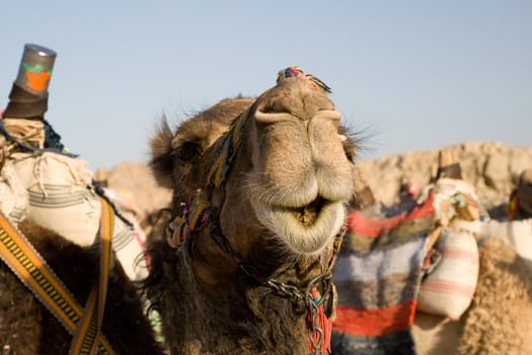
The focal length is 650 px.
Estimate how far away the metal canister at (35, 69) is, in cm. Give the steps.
Edge pixels: (44, 46), (31, 94)
True span ≈ 28.1 cm
Span in the image = sqrt((44 - 31)^2 + (94 - 46)^2) = 50 px
Distance from the camera = focal length * true span / span in the image = 650 * 28.1 / 50 = 365.3 cm
